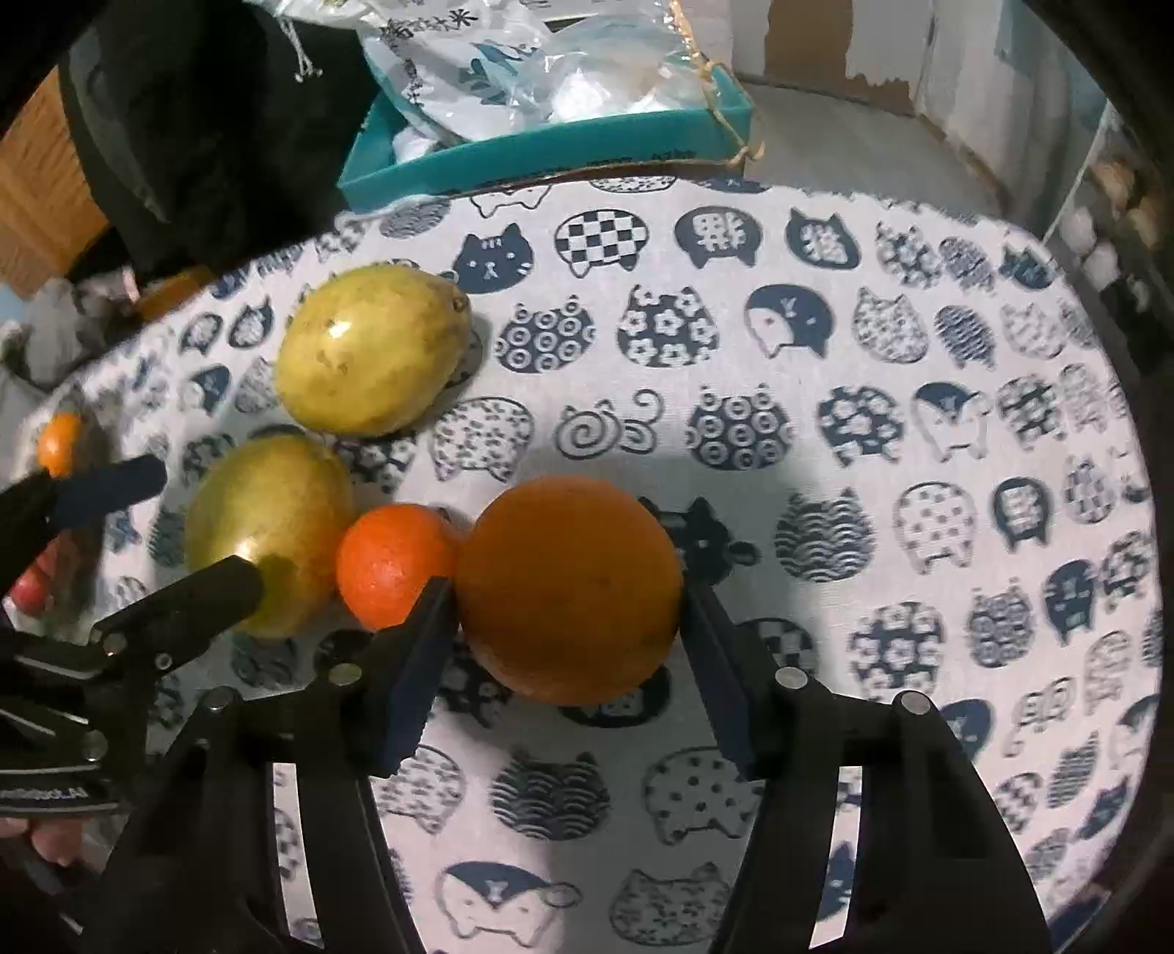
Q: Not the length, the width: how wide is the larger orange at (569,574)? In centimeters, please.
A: Somewhere near 5.7 cm.
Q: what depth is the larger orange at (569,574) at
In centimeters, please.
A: Estimated at 10.2 cm.
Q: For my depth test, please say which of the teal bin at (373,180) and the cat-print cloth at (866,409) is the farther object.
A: The teal bin is the more distant one.
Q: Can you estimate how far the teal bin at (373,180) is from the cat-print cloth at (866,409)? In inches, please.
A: approx 14.8 in
